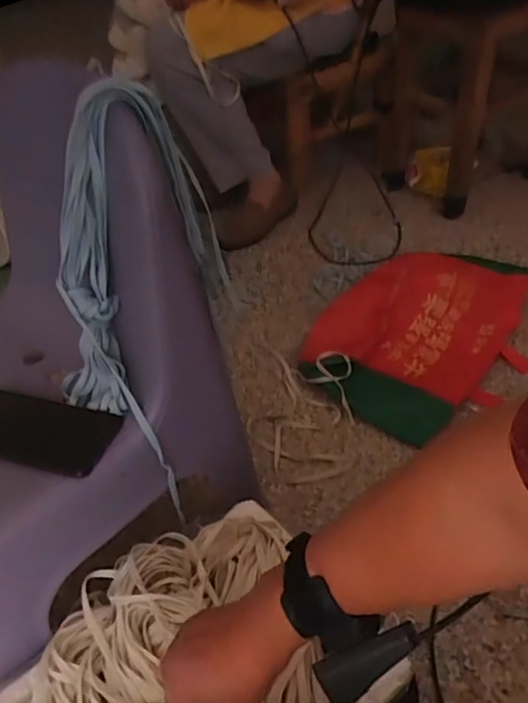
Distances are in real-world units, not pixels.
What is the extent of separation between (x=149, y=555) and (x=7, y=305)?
35.5 centimetres

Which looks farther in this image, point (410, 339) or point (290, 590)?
point (410, 339)

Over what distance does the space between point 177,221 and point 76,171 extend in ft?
0.32

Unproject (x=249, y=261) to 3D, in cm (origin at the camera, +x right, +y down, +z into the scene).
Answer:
(-3.3, -20.6, 132.4)

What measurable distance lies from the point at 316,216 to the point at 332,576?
111.5 centimetres

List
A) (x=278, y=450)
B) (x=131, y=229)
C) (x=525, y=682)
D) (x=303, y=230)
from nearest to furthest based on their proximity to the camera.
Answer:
(x=131, y=229) < (x=525, y=682) < (x=278, y=450) < (x=303, y=230)

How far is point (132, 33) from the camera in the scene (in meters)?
1.25

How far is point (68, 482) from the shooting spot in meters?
0.54

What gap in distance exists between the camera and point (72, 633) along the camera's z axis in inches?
22.75

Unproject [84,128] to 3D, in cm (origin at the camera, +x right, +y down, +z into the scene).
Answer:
(-15.4, -19.0, 49.4)

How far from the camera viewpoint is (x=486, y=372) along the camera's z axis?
0.98 m

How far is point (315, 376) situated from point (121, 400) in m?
0.46

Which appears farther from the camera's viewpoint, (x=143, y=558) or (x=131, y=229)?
(x=143, y=558)

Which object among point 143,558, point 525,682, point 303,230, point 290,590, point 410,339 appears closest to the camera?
point 290,590

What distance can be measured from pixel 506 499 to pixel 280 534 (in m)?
0.37

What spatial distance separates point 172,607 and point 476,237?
0.99 m

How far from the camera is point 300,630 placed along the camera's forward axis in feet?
1.25

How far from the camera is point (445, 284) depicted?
1093 millimetres

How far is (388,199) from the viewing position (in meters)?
1.38

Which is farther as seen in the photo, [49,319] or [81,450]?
[49,319]

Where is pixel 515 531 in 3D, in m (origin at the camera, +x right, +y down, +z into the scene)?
(0.128, 0.091, 0.293)

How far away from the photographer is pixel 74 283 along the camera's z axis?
56.3 cm

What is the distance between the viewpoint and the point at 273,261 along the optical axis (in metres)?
1.31
